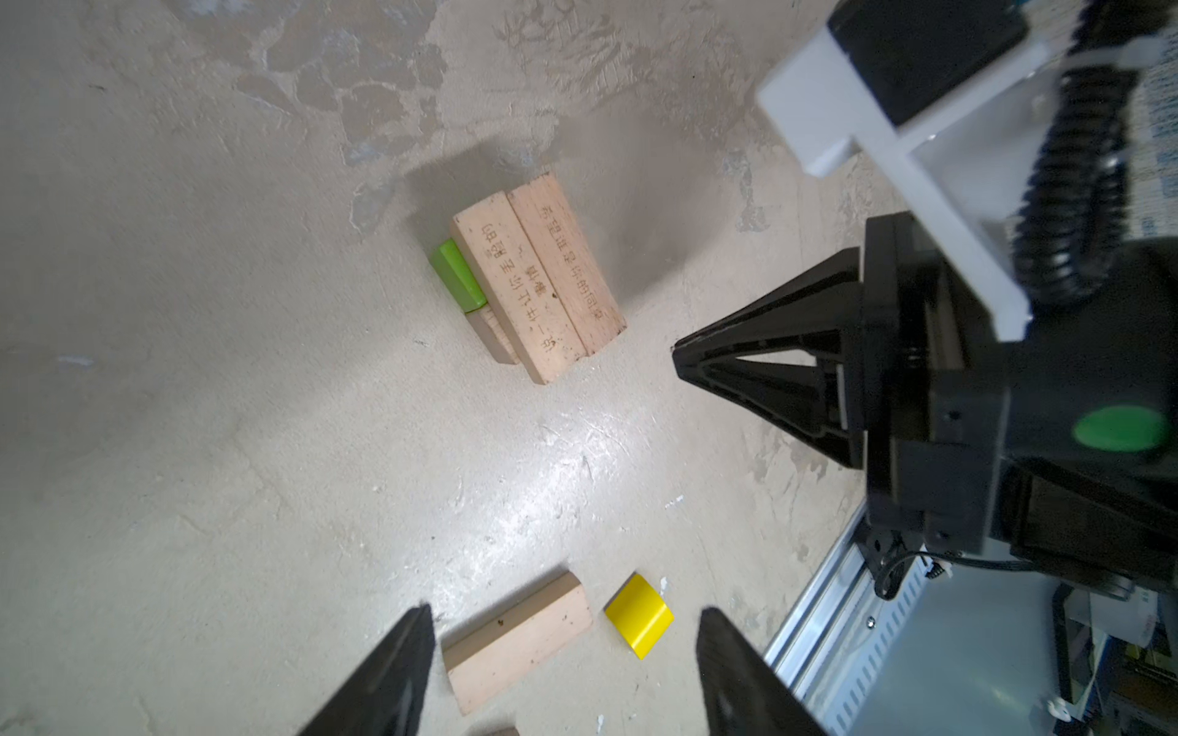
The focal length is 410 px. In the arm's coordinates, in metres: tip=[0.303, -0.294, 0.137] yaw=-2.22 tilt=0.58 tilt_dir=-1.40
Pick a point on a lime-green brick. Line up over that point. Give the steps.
Lime-green brick: at (448, 262)
Going straight down, the gripper lands at: (460, 450)
Gap right in the picture: about -0.008 m
Gap up in the picture: about 0.084 m
Picture right, in the arm's axes = (cos(yaw), sin(yaw)) = (cos(-2.22), sin(-2.22)) = (-0.605, -0.797)
Picture up, in the arm's axes = (-sin(yaw), cos(yaw)) = (0.797, -0.605)
Move = gap right * picture right + gap up * picture up = -0.008 * (-0.605, -0.797) + 0.084 * (0.797, -0.605) = (0.072, -0.044) m
New position = tip + move = (0.303, -0.294) + (0.072, -0.044) = (0.375, -0.338) m
Distance to move = sqrt(0.072^2 + (-0.044)^2) = 0.084 m
Already lined up (within 0.02 m)? 0.084 >= 0.02, so no
